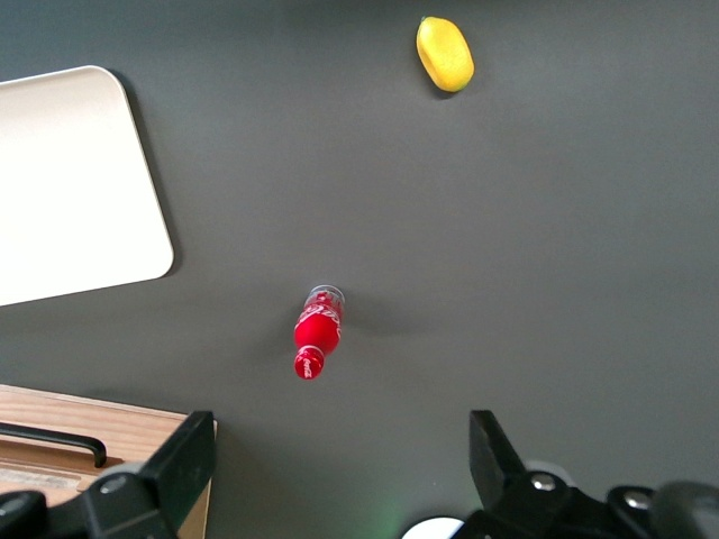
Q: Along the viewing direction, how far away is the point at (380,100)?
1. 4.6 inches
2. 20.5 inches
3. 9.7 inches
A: 2.
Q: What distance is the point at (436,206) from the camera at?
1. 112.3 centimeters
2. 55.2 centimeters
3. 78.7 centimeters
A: 2.
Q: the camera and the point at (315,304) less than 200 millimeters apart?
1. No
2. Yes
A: 1.
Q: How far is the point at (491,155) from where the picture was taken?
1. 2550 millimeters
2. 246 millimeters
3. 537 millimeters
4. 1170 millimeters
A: 3.
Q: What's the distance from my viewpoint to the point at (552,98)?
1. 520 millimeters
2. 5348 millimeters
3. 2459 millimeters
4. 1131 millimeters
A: 1.
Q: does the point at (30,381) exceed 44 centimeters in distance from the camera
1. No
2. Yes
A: 2.
